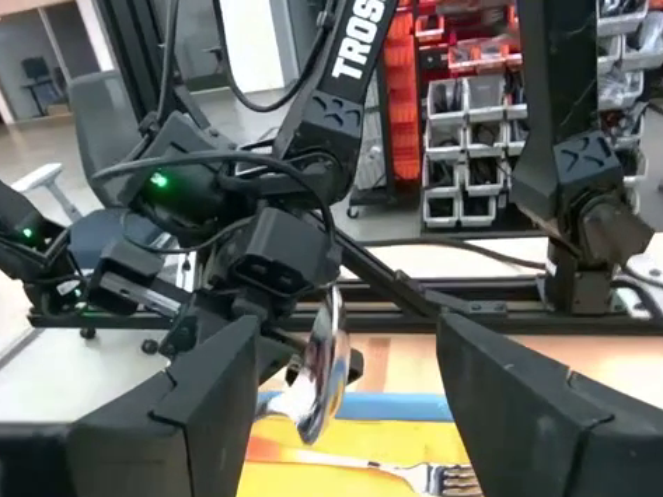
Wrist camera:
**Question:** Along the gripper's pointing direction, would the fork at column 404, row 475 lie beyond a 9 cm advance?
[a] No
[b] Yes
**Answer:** b

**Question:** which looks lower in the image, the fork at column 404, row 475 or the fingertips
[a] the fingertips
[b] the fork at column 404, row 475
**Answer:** b

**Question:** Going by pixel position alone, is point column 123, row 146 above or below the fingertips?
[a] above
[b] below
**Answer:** a

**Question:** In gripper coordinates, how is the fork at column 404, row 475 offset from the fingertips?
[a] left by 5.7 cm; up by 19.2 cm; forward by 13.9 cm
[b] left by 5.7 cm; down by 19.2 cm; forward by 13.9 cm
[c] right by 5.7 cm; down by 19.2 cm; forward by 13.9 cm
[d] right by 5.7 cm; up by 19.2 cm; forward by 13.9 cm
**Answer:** c

